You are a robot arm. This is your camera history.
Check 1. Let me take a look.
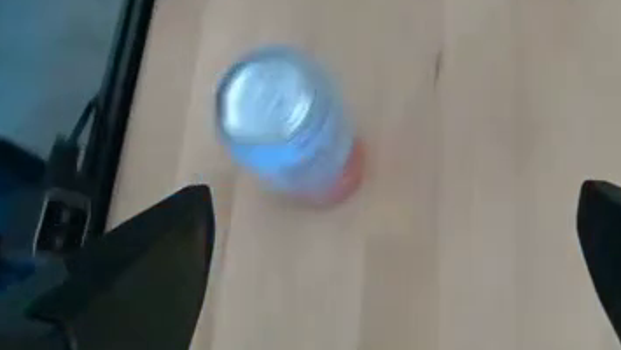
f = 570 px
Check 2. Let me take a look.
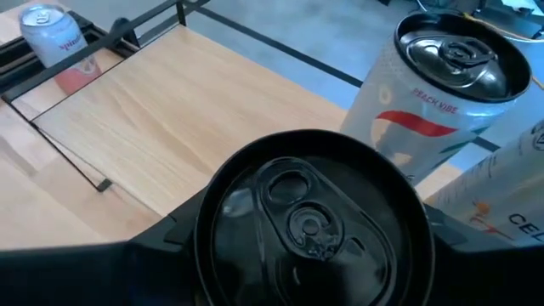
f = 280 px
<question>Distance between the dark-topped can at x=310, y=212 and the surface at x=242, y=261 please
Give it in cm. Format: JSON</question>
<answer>{"estimate_cm": 2.2}</answer>
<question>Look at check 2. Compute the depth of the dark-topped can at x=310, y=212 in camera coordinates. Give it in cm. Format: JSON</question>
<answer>{"estimate_cm": 7.4}</answer>
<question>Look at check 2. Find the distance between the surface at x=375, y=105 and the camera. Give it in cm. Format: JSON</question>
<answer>{"estimate_cm": 12.2}</answer>
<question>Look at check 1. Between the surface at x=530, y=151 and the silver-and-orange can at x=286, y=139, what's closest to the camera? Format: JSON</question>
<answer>{"estimate": "silver-and-orange can at x=286, y=139"}</answer>
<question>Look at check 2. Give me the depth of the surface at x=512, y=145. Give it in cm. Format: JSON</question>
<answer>{"estimate_cm": 13.8}</answer>
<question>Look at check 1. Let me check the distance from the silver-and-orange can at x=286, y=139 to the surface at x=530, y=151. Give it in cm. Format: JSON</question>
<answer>{"estimate_cm": 17.9}</answer>
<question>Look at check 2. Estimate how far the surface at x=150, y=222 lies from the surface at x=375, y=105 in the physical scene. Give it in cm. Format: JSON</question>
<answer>{"estimate_cm": 33.0}</answer>
